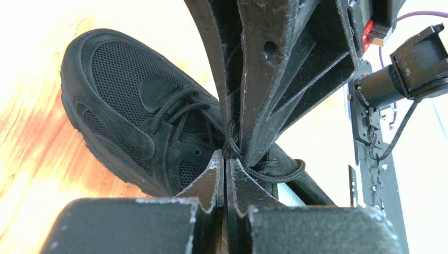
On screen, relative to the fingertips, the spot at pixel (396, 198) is lower.
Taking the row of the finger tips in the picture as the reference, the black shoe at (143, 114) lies above it.
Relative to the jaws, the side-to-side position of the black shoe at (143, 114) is 0.055 m to the left.
